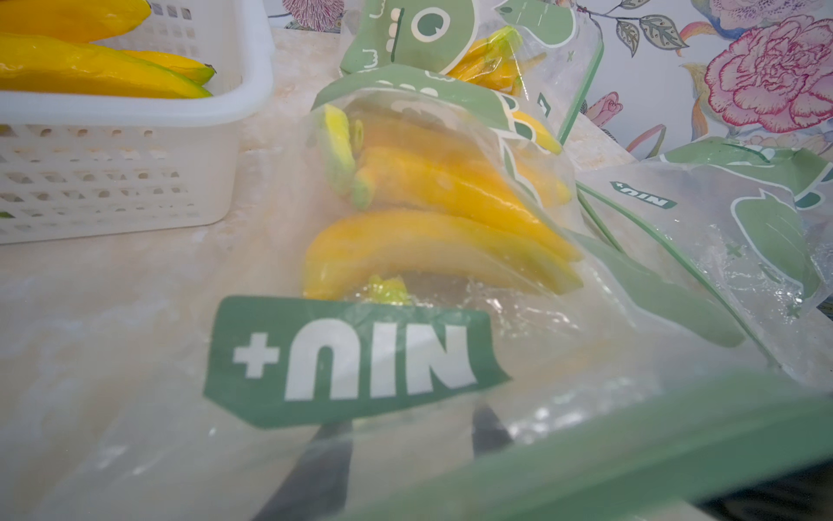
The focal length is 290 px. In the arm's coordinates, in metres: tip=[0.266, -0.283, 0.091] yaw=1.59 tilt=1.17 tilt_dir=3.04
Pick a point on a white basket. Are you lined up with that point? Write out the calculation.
White basket: at (111, 165)
Where the gripper would land if lowered vertically: (369, 454)
Gap right in the image ≈ -0.138 m
Gap up in the image ≈ 0.092 m
Image right, in the arm's axes = (cos(yaw), sin(yaw)) = (cos(1.59), sin(1.59)) = (-0.019, 1.000)
Image up, in the arm's axes = (-sin(yaw), cos(yaw)) = (-1.000, -0.019)
Move = gap right × image right + gap up × image up = -0.138 × (-0.019, 1.000) + 0.092 × (-1.000, -0.019) = (-0.089, -0.140) m
Goal = tip + move = (0.266, -0.283) + (-0.089, -0.140) = (0.177, -0.423) m
Distance to move = √((-0.089)² + (-0.140)²) = 0.166 m
Lined up (within 0.02 m)? 0.166 ≥ 0.02, so no
